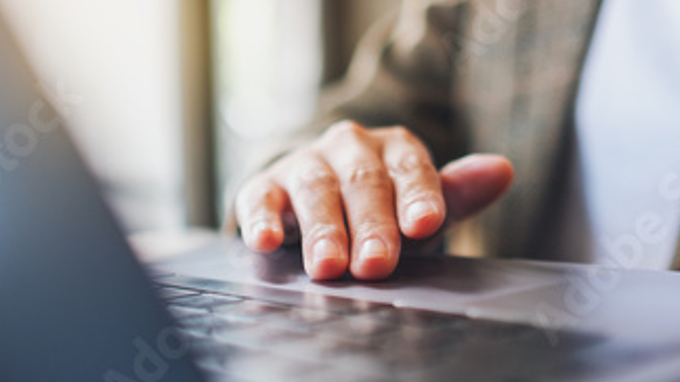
What's the distance between the laptop keyboard at pixel (374, 357) and pixel (99, 305)?
a: 70 mm
b: 23 mm
c: 40 mm
d: 122 mm

d

depth from camera for pixel (51, 135)
a: 158 mm
b: 253 mm
c: 405 mm

c

The laptop keyboard is how far from the camera?
a: 420 mm
b: 834 mm
c: 211 mm
d: 106 mm

a

